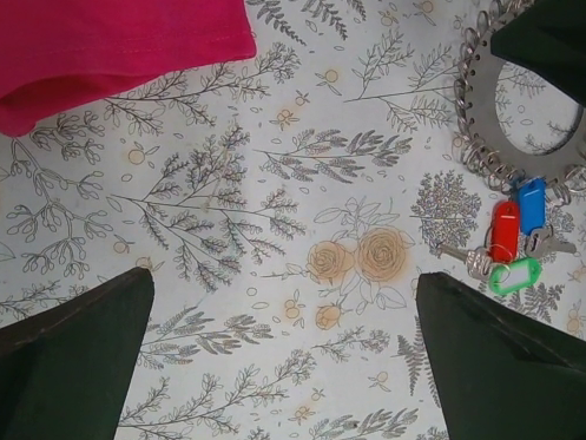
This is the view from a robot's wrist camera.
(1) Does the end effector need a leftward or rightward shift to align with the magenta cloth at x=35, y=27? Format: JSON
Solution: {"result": "left"}
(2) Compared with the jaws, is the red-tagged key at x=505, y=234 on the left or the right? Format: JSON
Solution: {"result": "right"}
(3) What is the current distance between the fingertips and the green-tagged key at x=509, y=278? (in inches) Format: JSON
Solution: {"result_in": 10.7}
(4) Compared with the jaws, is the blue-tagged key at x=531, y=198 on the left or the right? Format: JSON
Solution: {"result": "right"}
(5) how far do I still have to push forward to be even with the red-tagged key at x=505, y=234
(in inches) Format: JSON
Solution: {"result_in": 5.3}
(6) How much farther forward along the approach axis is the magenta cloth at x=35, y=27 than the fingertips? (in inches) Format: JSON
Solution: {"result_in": 5.3}
